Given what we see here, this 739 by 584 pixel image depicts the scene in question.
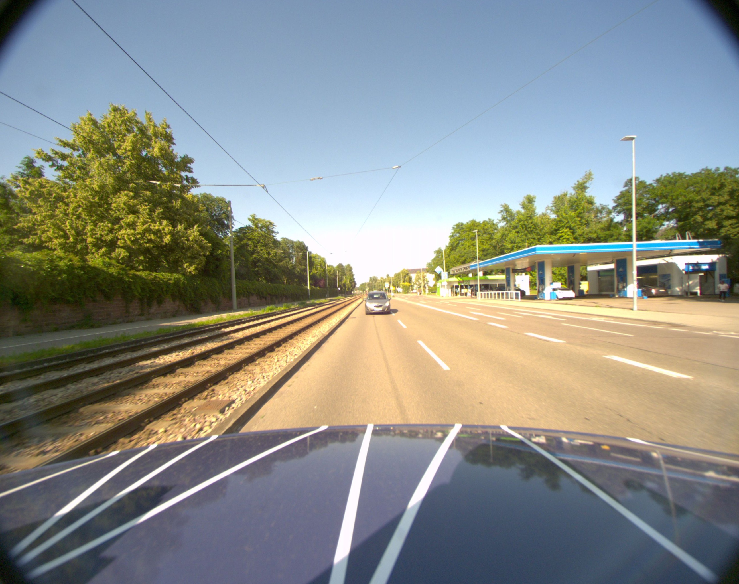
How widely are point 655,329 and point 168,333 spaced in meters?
20.2

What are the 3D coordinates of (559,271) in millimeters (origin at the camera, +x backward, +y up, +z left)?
(-50989, 4570, -36998)

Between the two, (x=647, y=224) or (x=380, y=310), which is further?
(x=647, y=224)

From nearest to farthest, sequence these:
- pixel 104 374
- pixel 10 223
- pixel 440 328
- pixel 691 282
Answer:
pixel 104 374 → pixel 440 328 → pixel 10 223 → pixel 691 282

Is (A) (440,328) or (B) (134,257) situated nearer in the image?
(A) (440,328)

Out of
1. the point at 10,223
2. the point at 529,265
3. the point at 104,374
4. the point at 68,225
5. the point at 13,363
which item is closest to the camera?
the point at 104,374

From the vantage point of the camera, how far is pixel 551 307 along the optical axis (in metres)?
21.0

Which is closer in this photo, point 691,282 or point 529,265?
point 691,282

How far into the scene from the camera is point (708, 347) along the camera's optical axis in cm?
709

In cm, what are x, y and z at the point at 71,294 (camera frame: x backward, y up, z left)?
(-1181, 1, 1361)

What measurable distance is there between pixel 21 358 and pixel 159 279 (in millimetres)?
11095

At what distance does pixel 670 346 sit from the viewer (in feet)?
23.8

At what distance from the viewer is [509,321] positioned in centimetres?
1317

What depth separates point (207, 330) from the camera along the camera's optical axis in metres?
13.0

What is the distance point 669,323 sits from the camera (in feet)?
38.1

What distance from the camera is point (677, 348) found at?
6.87 meters

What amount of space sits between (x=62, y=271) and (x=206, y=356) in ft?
33.3

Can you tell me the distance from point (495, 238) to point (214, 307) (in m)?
73.5

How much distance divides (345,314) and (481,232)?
72.1 metres

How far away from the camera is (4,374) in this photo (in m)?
5.86

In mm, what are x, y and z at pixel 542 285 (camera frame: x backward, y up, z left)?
(-29888, 1065, -19821)

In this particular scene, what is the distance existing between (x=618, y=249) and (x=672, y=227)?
2470cm

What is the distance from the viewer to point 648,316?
13.5 m
